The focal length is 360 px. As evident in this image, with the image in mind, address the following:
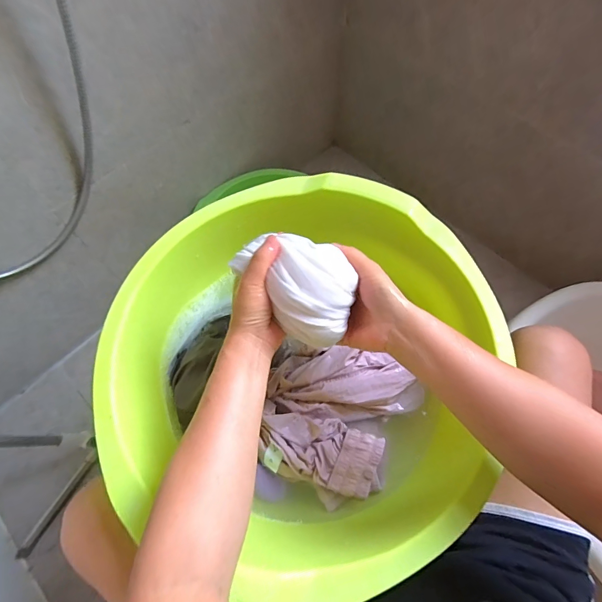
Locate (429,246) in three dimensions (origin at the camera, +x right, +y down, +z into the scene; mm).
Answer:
(162, -68, 447)

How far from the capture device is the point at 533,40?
610mm

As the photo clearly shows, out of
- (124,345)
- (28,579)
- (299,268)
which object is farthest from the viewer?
(28,579)

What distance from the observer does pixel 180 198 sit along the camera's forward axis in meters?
0.853

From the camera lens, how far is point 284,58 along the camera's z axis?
801 millimetres

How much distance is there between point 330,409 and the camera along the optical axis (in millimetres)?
455

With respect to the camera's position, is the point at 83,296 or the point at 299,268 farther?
the point at 83,296

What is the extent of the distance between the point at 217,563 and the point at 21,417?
826mm

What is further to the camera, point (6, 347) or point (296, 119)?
point (296, 119)

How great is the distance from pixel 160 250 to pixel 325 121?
0.782 meters

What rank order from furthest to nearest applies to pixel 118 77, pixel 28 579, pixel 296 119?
pixel 296 119
pixel 28 579
pixel 118 77

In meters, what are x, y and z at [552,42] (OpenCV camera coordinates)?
(0.416, -0.427, 0.592)

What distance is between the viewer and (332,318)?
350 mm

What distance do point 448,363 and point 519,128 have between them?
65.0 cm

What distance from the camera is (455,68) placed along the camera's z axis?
0.731 meters

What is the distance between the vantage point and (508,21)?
62.1 centimetres

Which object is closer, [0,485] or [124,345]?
[124,345]

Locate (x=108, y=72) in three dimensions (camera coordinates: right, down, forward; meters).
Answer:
(-0.296, -0.351, 0.558)

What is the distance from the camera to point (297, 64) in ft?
2.790

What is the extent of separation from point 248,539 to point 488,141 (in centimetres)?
85.9

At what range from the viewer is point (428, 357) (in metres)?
0.320

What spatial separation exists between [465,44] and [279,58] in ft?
1.242

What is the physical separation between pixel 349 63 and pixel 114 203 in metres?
0.660
